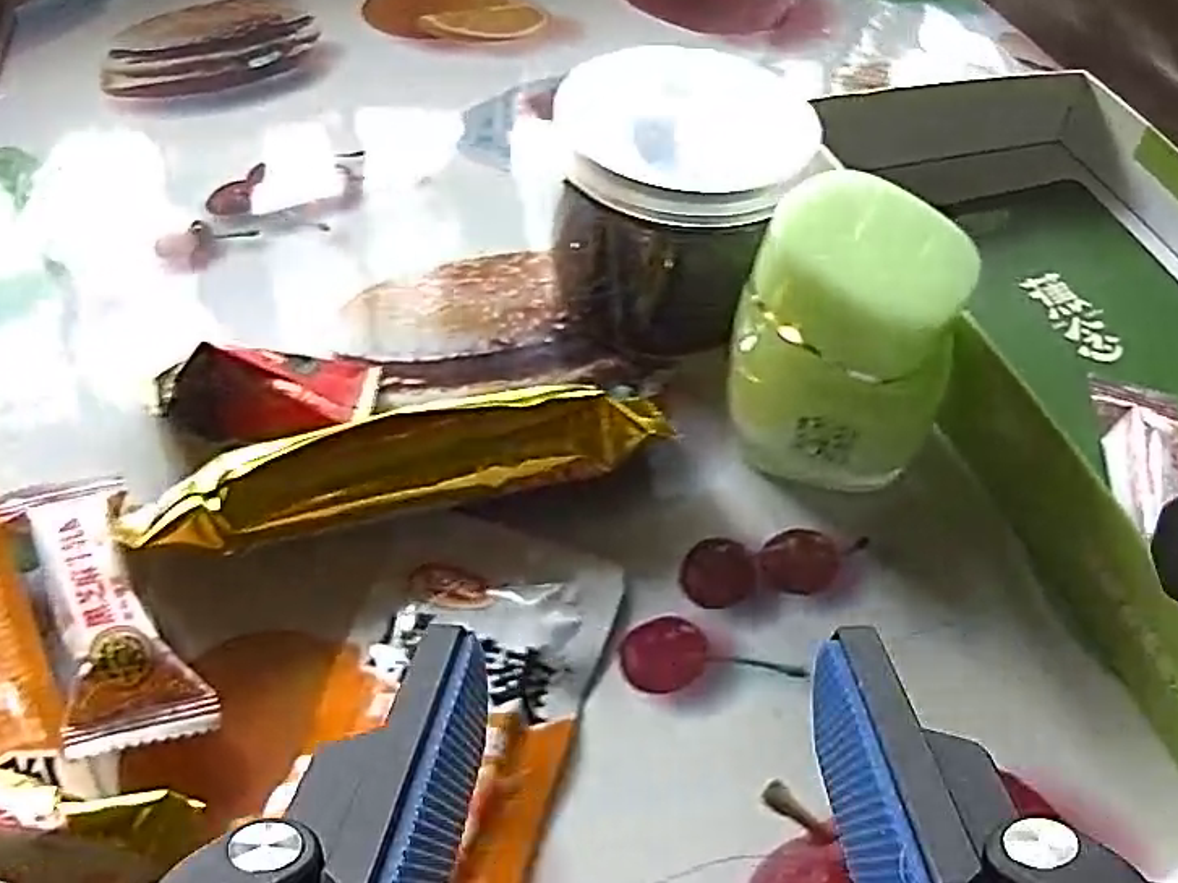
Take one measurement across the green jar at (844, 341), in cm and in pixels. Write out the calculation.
Real size ≈ 7.7 cm
Edge pixels: (805, 484), (889, 182)
Size in pixels = √((889 - 805)² + (484 - 182)²) = 313 px
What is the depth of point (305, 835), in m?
0.078
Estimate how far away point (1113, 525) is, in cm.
21.2
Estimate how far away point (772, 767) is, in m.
0.202
